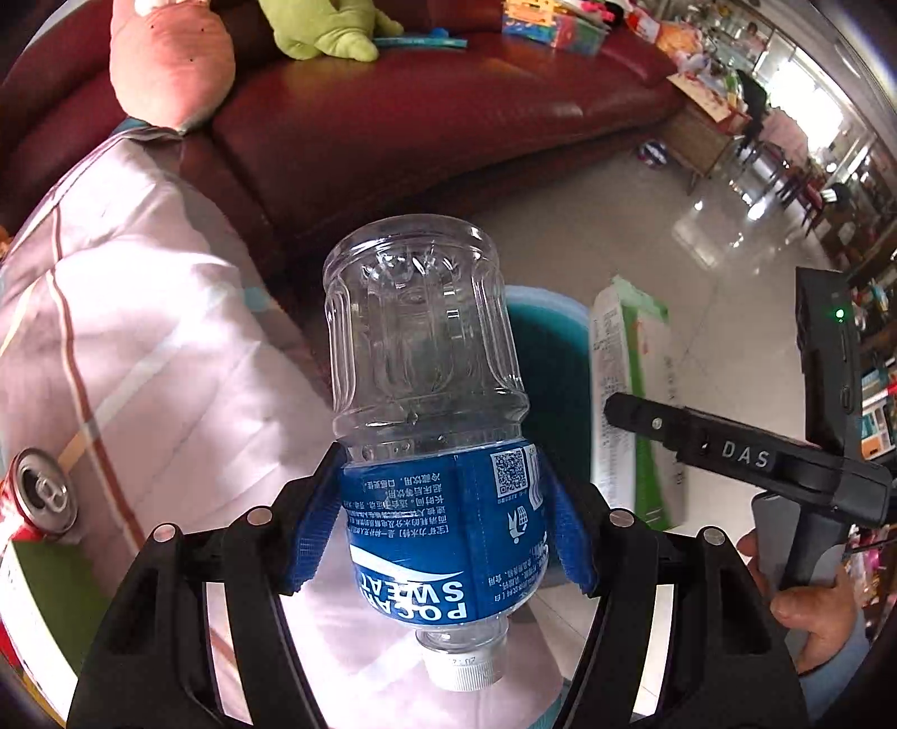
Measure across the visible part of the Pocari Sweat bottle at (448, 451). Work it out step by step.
Physical span ≈ 5.3 cm
Endpoints: (346, 466), (526, 440)
Span in pixels = sqrt((526 - 346)^2 + (466 - 440)^2) = 182 px
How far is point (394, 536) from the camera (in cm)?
7.9
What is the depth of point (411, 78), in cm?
44.1
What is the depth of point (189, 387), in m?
0.148
